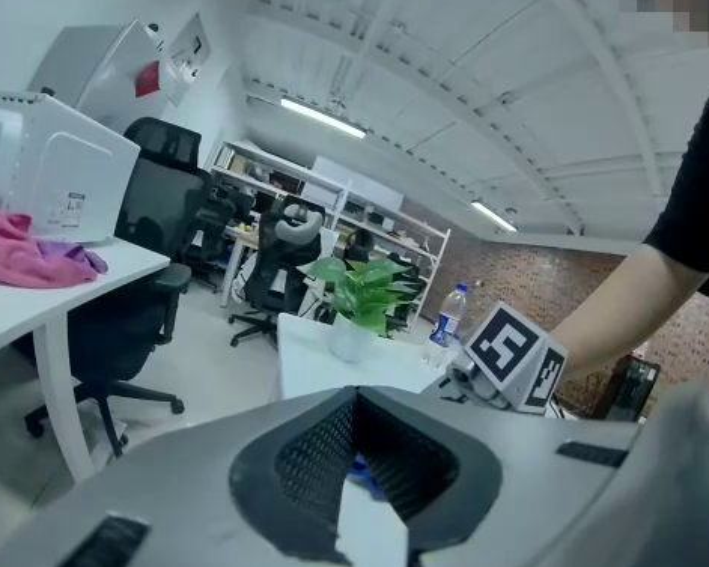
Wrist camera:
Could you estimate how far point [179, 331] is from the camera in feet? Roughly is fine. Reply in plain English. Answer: The range from the camera to point [179, 331] is 5 feet.
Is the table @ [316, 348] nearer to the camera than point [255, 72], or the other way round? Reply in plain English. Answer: Of point [255, 72] and the table @ [316, 348], the camera is closer to the table @ [316, 348].
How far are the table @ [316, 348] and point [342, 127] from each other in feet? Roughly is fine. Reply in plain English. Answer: The table @ [316, 348] and point [342, 127] are 10 feet apart.
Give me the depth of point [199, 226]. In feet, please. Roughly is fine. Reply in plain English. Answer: The estimated depth of point [199, 226] from the camera is 7 feet.
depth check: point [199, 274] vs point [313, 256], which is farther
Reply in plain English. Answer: Between point [199, 274] and point [313, 256], the greater distance from the camera belongs to point [199, 274].
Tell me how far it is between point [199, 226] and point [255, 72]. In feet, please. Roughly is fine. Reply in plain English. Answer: A string stretched from point [199, 226] to point [255, 72] would measure 8 feet.
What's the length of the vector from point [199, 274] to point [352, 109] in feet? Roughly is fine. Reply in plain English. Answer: The distance from point [199, 274] to point [352, 109] is 10 feet.
